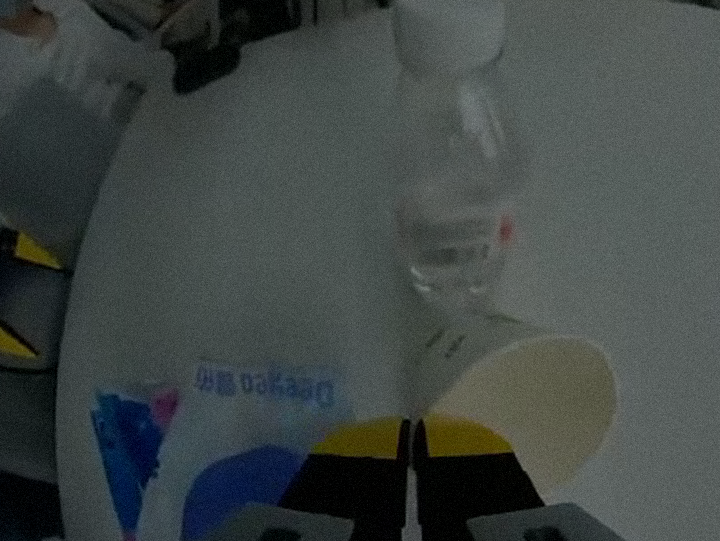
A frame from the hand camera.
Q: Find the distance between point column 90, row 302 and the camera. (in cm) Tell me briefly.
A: It's roughly 29.8 centimetres from the lens.
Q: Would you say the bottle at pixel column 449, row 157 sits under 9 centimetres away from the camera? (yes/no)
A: no
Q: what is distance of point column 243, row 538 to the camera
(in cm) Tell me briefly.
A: Depth: 5.0 centimetres.
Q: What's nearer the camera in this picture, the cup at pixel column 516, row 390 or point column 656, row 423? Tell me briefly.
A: The cup at pixel column 516, row 390 is nearer.
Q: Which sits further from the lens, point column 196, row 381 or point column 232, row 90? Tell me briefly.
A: Point column 232, row 90.
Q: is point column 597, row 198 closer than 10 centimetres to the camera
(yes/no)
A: no
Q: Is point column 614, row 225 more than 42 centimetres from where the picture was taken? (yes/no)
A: no
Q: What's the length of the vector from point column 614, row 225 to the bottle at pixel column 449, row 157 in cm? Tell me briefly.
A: Roughly 18.4 centimetres in a straight line.
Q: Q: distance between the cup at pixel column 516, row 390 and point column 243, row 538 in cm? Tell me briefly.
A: Around 8.2 centimetres.
